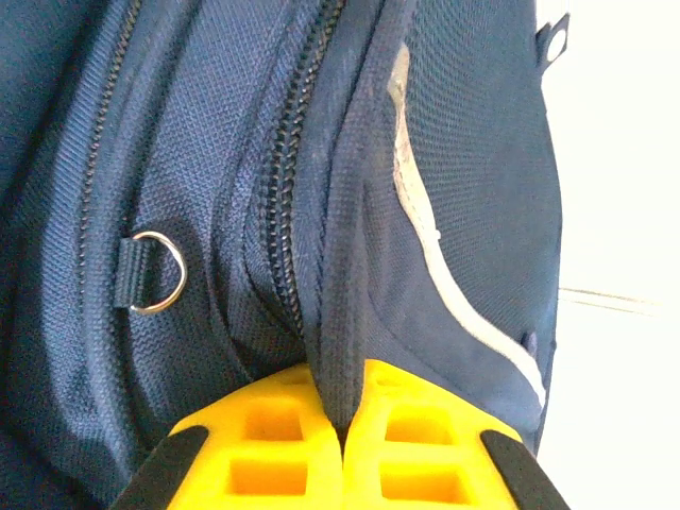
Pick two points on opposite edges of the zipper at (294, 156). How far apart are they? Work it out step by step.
Actual size ≈ 4.5 cm
Edges: (277, 294), (312, 25)
Size in pixels = √((312 - 277)² + (294 - 25)²) = 271 px
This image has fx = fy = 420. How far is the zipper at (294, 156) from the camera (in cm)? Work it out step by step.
Depth = focal length × actual size / size in pixels = 420 × 4.5 / 271 = 7.0 cm
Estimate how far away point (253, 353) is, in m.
0.08
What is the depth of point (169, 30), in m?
0.07
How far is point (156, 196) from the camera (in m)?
0.07
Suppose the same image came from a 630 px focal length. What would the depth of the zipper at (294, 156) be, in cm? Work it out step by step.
Depth = focal length × actual size / size in pixels = 630 × 4.5 / 271 = 10.5 cm
